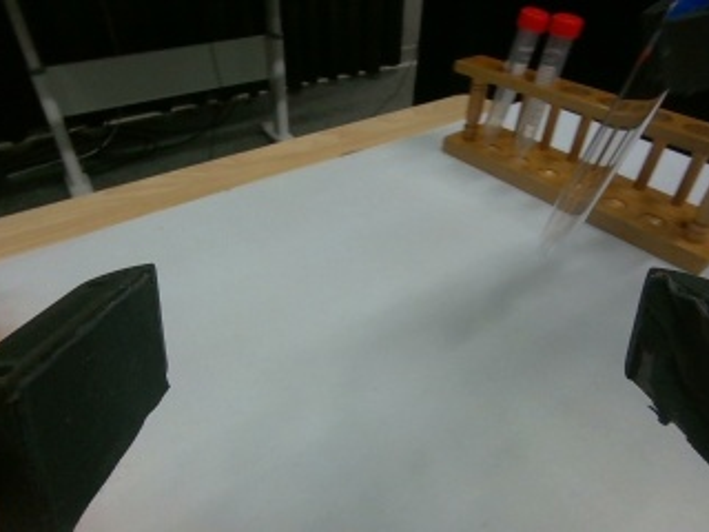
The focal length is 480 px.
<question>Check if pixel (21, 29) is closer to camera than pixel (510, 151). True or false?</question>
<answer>false</answer>
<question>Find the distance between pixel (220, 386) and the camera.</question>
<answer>~24.6cm</answer>
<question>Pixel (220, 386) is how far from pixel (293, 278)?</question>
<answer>~9.3cm</answer>
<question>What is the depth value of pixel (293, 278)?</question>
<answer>~31.5cm</answer>
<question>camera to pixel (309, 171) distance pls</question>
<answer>~42.8cm</answer>
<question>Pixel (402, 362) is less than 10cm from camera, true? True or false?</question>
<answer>false</answer>
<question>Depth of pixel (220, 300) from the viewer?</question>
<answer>~29.7cm</answer>
